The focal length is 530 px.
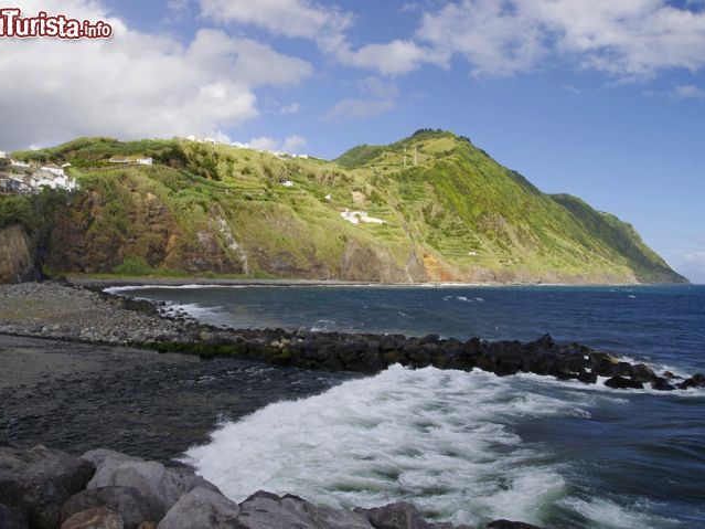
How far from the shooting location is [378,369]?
74.7 ft

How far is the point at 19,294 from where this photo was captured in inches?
1662

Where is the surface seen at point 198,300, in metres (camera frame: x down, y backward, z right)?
(3.93, -56.62, -16.62)

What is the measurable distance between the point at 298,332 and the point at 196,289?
52.2m

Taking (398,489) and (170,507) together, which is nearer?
(170,507)

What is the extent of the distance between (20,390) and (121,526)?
11.9 metres

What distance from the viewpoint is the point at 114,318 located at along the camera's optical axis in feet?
106

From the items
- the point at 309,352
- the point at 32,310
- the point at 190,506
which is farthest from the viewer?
the point at 32,310

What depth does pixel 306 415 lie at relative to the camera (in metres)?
14.4

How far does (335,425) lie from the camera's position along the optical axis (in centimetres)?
1362

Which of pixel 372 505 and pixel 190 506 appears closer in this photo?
pixel 190 506

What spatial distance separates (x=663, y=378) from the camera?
22.0 m

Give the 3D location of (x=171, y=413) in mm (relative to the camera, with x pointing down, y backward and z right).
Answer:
(3910, -13792, -4747)

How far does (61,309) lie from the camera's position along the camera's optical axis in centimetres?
3522

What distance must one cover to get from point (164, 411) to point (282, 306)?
3881cm

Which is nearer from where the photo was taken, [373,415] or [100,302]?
[373,415]

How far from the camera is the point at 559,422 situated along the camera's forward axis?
1509 centimetres

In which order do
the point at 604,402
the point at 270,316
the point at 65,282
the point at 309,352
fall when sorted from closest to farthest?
1. the point at 604,402
2. the point at 309,352
3. the point at 270,316
4. the point at 65,282

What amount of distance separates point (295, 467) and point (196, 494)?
4.72m

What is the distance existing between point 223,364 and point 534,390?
12.2 meters

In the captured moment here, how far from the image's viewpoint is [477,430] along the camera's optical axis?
1397 centimetres

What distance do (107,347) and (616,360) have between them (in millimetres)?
23871

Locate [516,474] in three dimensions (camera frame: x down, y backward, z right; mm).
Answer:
(4240, -10740, 3320)
